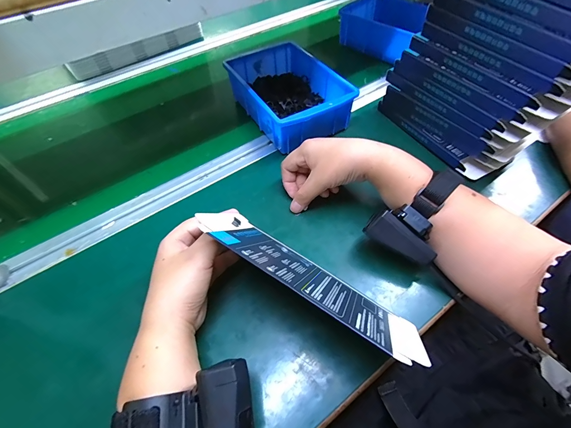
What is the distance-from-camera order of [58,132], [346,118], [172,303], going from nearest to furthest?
1. [172,303]
2. [346,118]
3. [58,132]

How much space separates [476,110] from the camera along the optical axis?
352 mm

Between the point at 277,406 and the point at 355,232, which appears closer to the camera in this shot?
the point at 277,406

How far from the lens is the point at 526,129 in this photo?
323 millimetres

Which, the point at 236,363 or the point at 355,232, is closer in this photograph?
the point at 236,363

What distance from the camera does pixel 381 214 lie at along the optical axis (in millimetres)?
295

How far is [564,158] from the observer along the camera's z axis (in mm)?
396

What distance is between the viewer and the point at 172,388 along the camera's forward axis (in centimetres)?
20.8

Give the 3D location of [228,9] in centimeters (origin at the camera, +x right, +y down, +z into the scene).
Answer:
(-6.0, -21.5, 30.2)

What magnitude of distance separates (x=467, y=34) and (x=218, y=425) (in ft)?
1.50

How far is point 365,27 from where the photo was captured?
563 millimetres

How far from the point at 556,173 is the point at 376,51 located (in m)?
0.38

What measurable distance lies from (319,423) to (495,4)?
0.45m

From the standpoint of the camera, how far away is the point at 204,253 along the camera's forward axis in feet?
0.82

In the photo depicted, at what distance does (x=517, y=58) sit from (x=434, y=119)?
11.2 centimetres

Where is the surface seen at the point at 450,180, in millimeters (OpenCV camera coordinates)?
(171, -35, 298)

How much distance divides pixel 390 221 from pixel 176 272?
8.12 inches

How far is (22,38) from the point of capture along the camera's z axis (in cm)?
23.5

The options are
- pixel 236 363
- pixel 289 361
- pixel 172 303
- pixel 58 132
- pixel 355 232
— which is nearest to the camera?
pixel 236 363

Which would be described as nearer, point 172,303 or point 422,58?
point 172,303

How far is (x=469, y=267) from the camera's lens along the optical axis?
27.8 cm

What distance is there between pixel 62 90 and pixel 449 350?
2.564 ft

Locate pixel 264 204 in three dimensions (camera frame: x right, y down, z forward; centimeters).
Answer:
(-2.8, -1.2, 38.4)
